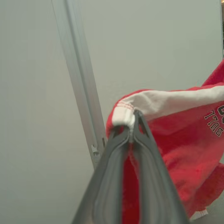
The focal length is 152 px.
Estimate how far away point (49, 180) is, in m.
0.378
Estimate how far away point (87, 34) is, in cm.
41.6
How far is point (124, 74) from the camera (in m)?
0.503
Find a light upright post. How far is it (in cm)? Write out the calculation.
Location: (82, 93)
Opposite edges: (71, 83), (94, 78)
Span in pixels = √((94 − 71)² + (83 − 78)²) = 24 px
Real span ≈ 6.7 cm
Distance = focal length × real span ÷ span in pixels = 152 × 6.7 ÷ 24 = 42.4 cm
